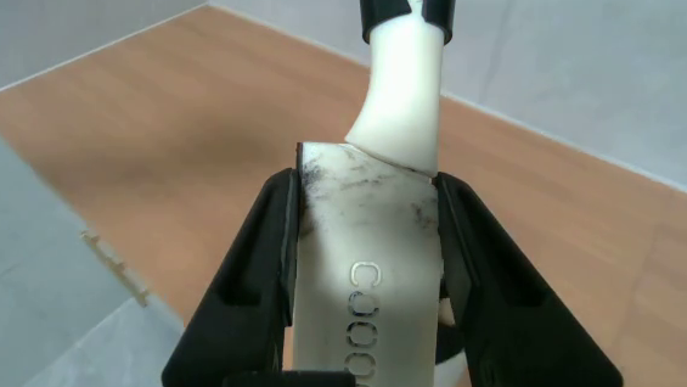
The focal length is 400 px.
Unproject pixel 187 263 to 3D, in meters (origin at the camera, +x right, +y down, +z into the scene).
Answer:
(-0.217, 0.097, 0.550)

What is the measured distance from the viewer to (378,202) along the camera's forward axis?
113 millimetres

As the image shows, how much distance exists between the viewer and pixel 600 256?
1.841ft

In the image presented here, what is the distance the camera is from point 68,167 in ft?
2.300

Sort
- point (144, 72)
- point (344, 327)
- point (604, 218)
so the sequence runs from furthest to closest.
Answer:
point (144, 72), point (604, 218), point (344, 327)

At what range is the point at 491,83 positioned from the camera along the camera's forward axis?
745mm

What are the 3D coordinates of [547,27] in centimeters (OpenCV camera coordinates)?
(32.1, -26.2, 63.0)

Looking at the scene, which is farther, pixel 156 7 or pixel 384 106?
pixel 156 7

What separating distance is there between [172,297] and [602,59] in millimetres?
709

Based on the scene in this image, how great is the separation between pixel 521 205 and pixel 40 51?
99.4 cm

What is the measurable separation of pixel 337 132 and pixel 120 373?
44.24 inches

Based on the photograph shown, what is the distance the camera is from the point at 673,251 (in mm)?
573

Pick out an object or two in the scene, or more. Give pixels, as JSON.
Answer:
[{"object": "utensil", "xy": [369, 257]}]

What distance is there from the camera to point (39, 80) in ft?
2.803

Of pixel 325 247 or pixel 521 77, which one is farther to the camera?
pixel 521 77

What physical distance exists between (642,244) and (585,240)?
83 mm

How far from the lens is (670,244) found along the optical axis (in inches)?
22.87

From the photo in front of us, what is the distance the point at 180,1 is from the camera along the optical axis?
0.998 metres
